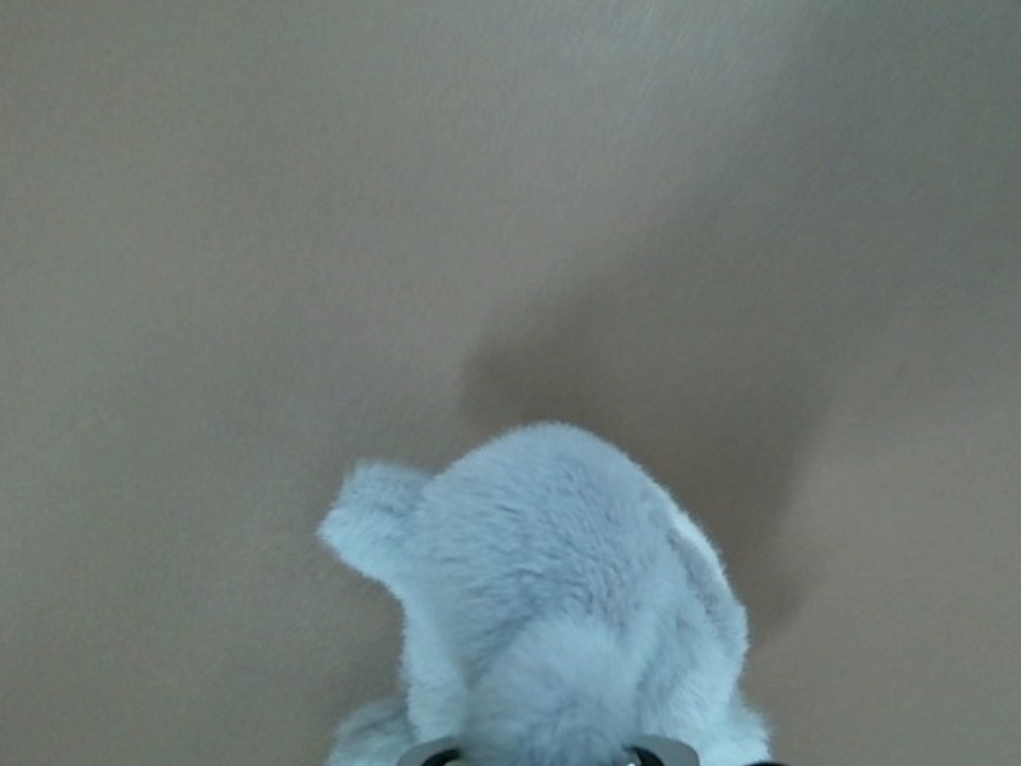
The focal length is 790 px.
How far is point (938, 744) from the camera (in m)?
0.24
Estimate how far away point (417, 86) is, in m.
0.20
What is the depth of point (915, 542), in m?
0.22
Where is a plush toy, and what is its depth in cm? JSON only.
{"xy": [576, 624], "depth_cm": 13.3}
